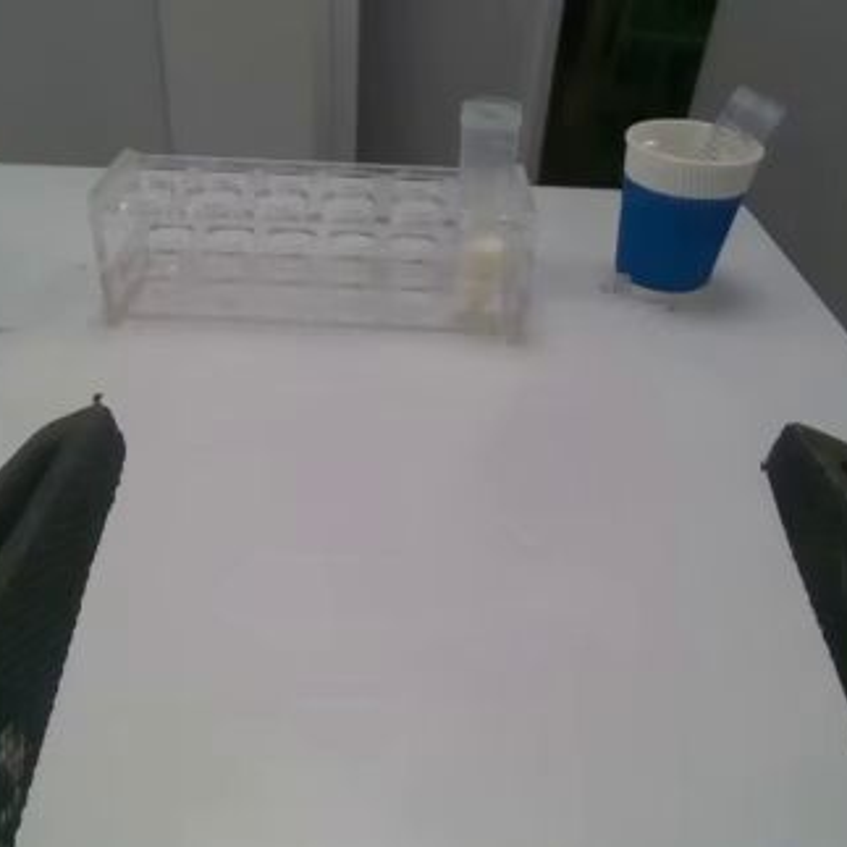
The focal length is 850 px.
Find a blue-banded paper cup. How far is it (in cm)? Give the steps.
Location: (685, 187)
Edges: (680, 291), (697, 121)
Span in the image = sqrt((697 - 680)**2 + (291 - 121)**2) = 171 px
Real span ~ 10.2 cm
Depth = focal length * real span / span in the image = 850 * 10.2 / 171 = 50.7 cm
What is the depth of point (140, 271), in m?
0.474
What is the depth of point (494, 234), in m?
0.461
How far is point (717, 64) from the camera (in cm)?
141.4
